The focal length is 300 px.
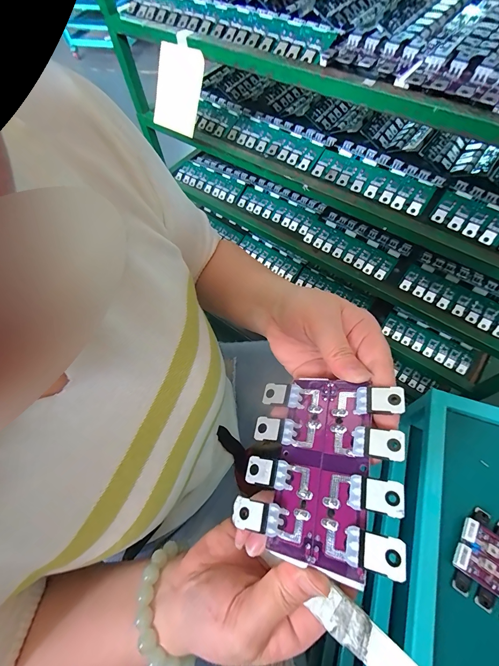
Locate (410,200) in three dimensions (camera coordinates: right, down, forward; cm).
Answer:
(23.5, -19.5, 43.8)

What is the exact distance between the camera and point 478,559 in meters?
0.325

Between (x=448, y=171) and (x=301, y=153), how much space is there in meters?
0.236

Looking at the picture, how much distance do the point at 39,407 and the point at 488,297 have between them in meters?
0.647

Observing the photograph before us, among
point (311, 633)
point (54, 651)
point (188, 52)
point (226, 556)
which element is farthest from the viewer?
point (188, 52)

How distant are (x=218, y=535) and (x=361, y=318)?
0.621ft

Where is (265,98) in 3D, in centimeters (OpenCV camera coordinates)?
(3.3, -47.0, 59.9)

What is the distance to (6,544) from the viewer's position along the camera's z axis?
0.169 meters

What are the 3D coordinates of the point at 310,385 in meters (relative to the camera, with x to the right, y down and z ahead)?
(0.043, 0.037, 0.207)

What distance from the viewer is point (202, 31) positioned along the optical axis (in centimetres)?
43.7

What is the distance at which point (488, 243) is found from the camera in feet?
1.328

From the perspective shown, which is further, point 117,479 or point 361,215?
point 361,215

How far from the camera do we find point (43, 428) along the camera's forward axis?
185mm

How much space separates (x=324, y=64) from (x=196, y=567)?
0.532 m

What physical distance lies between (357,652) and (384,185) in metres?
0.511

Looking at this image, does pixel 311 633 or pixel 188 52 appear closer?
pixel 311 633

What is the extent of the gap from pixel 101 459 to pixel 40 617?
0.163 meters

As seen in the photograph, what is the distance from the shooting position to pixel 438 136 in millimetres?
490

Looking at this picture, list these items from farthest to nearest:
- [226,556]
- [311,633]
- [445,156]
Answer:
[445,156], [226,556], [311,633]

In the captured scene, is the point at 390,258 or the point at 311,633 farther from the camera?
the point at 390,258

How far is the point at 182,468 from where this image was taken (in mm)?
258

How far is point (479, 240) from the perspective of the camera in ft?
1.342

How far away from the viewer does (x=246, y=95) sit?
0.624m
